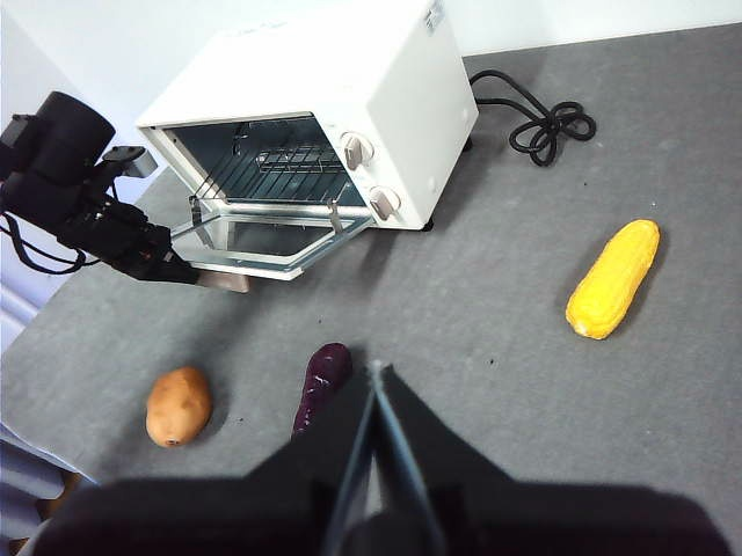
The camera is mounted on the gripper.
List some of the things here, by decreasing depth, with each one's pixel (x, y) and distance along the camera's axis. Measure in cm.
white toaster oven: [289, 140], 73.4 cm
brown potato: [179, 403], 54.6 cm
purple eggplant: [327, 371], 51.2 cm
yellow corn: [602, 299], 44.6 cm

